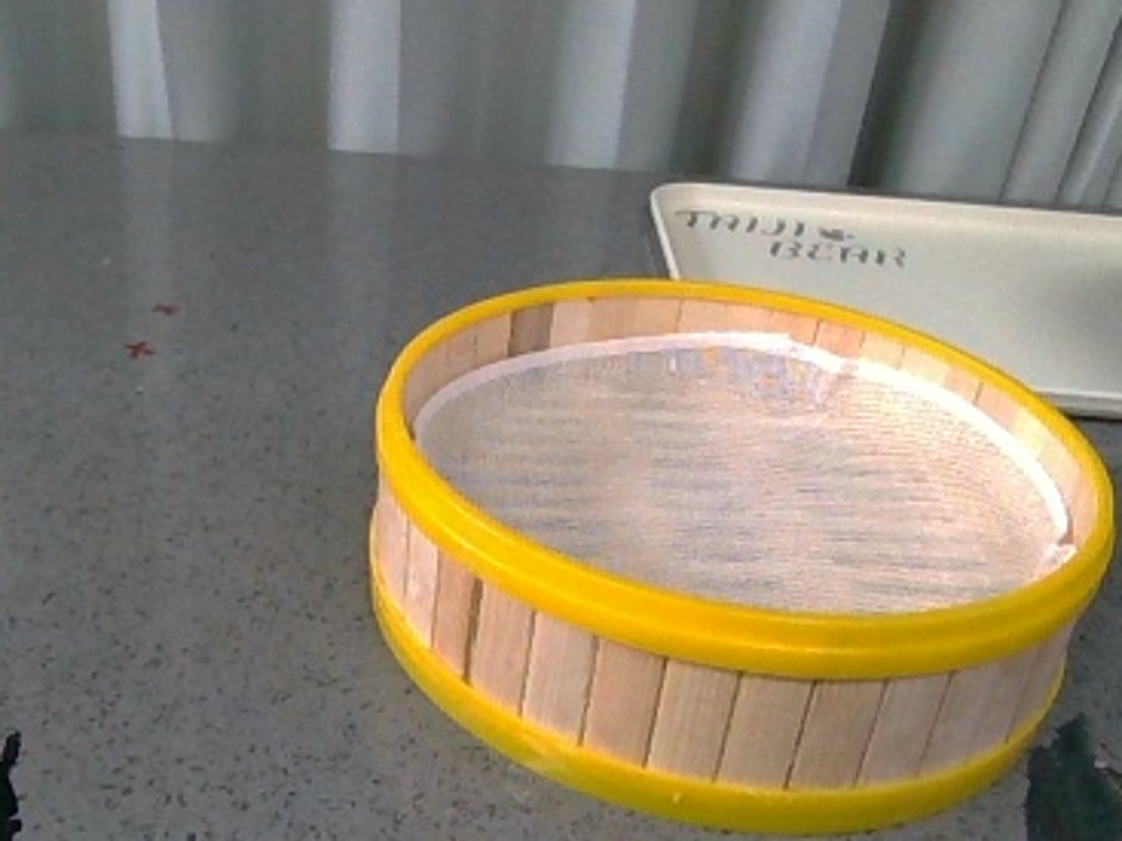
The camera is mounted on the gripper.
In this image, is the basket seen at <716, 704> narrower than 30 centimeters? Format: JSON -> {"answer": true}
